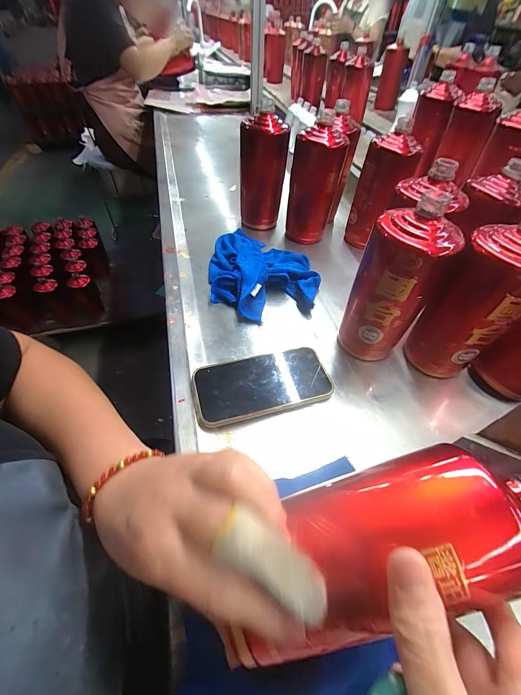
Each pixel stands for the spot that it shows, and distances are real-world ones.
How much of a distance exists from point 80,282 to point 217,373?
0.986 m

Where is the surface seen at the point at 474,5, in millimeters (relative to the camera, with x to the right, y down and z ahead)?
(719, -1148, 988)

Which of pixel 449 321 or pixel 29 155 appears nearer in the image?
pixel 449 321

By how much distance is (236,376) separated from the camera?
352mm

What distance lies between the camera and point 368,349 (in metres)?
0.375

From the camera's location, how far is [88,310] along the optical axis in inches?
45.00

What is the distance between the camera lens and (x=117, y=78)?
1013mm

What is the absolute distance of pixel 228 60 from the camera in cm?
138.1

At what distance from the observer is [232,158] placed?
1.033 m

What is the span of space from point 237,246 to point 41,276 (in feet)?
3.020

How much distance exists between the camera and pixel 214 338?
40.5cm

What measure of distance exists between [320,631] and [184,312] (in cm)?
37.0

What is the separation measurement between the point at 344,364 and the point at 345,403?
2.26 inches

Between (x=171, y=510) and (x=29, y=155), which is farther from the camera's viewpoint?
(x=29, y=155)

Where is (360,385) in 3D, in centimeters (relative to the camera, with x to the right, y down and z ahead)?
(12.6, 4.8, 36.9)

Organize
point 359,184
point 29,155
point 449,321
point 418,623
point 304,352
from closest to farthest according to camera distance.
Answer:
point 418,623 < point 449,321 < point 304,352 < point 359,184 < point 29,155

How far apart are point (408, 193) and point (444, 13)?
1.237 meters

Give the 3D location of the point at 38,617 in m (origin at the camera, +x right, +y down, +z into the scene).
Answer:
(-0.119, 0.145, 0.158)

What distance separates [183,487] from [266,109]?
54.2cm

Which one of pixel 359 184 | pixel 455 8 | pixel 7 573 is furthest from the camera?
pixel 455 8

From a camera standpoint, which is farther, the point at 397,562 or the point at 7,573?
the point at 7,573

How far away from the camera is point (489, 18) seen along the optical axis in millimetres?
1068

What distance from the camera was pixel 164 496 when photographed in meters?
0.167
